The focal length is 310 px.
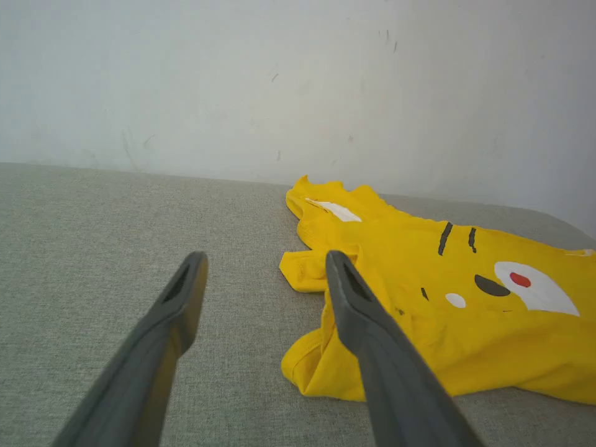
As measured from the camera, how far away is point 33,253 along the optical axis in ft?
0.784

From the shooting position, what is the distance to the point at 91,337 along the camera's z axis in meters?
0.193

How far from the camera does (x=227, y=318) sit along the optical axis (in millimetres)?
226

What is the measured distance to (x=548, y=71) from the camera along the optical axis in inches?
21.56

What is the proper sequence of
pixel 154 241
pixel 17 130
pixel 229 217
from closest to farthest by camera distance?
pixel 154 241, pixel 229 217, pixel 17 130

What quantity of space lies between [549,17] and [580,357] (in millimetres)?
540

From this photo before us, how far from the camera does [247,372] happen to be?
19.9cm

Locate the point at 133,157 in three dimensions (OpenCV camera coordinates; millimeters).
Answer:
(-285, -115, 516)

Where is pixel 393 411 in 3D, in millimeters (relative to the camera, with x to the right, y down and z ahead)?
(19, 37, 63)

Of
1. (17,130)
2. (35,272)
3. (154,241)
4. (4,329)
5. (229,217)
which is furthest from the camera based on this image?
(17,130)

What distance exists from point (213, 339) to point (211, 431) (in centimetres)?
5.5

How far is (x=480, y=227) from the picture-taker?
1.348 ft

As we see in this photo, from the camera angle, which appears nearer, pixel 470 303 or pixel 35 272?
pixel 35 272

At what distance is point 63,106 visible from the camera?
0.448 metres

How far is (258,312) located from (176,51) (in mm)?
405

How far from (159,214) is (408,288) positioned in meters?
0.256

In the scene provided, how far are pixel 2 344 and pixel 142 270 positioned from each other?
0.319 feet

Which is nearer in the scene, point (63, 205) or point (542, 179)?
point (63, 205)

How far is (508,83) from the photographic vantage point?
0.549 m

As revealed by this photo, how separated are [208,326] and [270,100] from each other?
0.394 metres

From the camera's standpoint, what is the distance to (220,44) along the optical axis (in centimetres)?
43.8

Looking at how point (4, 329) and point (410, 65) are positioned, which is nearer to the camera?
point (4, 329)

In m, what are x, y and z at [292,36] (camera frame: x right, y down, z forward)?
(-0.007, -0.279, 0.448)
